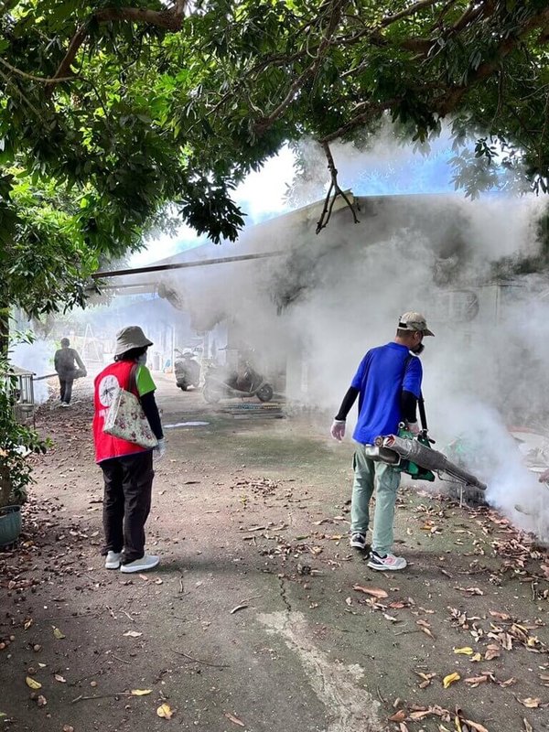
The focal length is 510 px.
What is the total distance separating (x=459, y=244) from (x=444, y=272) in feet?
1.69

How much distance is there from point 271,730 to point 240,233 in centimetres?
939

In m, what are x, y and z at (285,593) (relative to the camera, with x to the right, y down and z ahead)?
(0.08, 1.63, 3.66)

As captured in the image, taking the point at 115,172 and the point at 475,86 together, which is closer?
the point at 115,172

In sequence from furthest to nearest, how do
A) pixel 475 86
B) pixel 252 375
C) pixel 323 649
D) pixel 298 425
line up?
pixel 252 375 > pixel 298 425 > pixel 475 86 > pixel 323 649

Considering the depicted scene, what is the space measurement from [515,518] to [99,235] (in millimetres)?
4687

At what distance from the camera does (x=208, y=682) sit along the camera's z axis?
2.68 metres

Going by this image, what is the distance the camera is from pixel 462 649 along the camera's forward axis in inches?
119

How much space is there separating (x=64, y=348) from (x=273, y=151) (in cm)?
902

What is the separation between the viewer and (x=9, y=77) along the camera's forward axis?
2.71 metres

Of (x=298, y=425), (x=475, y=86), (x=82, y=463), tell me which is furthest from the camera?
(x=298, y=425)

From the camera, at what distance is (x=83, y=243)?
16.0ft

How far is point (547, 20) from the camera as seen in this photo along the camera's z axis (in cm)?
390

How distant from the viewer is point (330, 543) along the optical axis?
455cm

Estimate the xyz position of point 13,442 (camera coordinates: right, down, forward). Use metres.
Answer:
(-2.23, 0.65, 4.37)

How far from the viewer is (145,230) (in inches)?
480

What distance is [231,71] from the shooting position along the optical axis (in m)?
4.76

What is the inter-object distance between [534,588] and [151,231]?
47.7ft

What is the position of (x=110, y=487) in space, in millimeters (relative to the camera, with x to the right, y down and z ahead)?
(-1276, 942, 3971)

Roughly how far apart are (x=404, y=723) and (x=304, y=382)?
10122mm

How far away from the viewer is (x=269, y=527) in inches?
194

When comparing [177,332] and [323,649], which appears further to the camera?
[177,332]

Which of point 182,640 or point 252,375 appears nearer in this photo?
point 182,640
